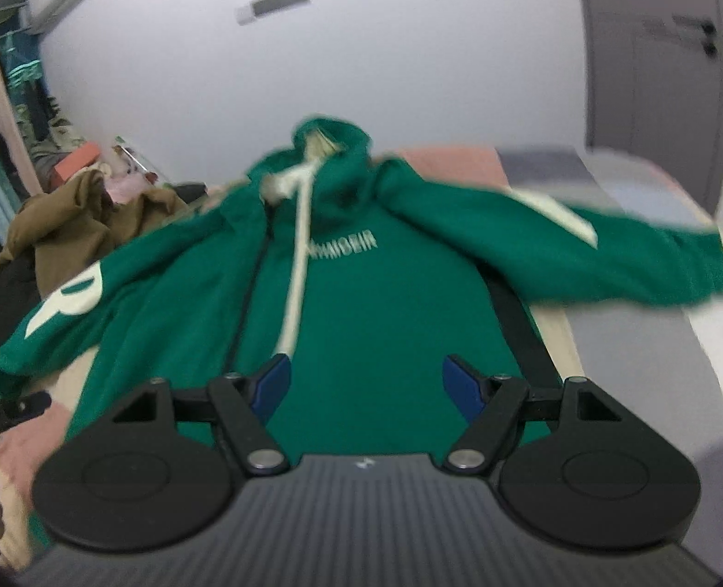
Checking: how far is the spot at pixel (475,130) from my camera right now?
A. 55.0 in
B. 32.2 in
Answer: A
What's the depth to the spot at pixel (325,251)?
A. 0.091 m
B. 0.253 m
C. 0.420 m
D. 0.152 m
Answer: C
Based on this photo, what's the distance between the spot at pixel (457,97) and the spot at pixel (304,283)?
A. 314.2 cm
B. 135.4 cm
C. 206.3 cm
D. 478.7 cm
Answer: B
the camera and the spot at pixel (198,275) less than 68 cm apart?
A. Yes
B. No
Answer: A
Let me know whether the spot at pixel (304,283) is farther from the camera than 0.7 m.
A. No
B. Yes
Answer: A
